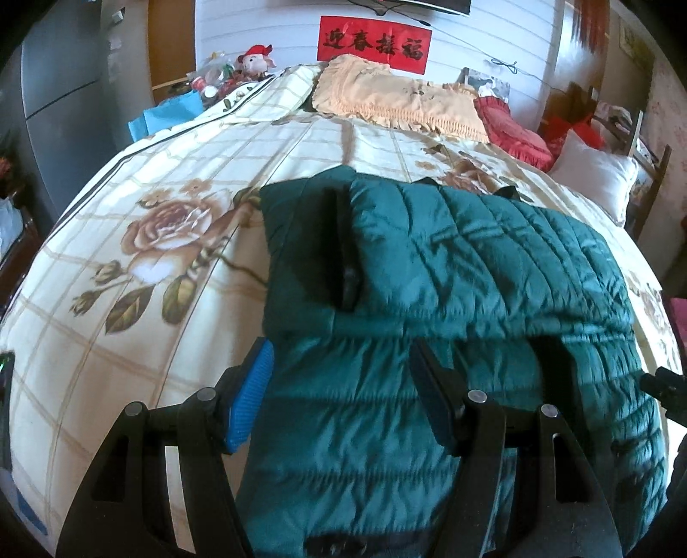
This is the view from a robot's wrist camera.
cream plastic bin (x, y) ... no cream plastic bin in view
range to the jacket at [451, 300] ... 14.5 cm
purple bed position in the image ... no purple bed in this image
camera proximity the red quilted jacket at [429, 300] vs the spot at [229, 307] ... red quilted jacket not visible
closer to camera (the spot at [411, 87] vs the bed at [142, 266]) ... the bed at [142, 266]
